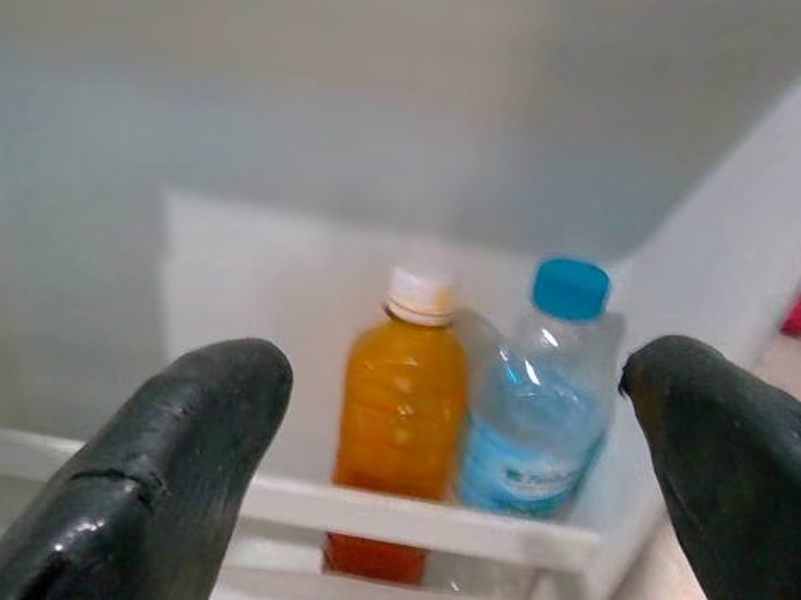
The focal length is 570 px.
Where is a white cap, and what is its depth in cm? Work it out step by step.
Location: (421, 297)
Edge pixels: (389, 292), (453, 302)
Apparent span = √((453 - 389)² + (302 - 292)²) = 65 px
Real span ≈ 2.8 cm
Distance = focal length × real span / apparent span = 570 × 2.8 / 65 = 24.6 cm
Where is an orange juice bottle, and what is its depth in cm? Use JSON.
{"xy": [404, 383], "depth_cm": 23.4}
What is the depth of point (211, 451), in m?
0.071
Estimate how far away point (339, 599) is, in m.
0.277
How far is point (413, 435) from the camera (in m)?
0.242
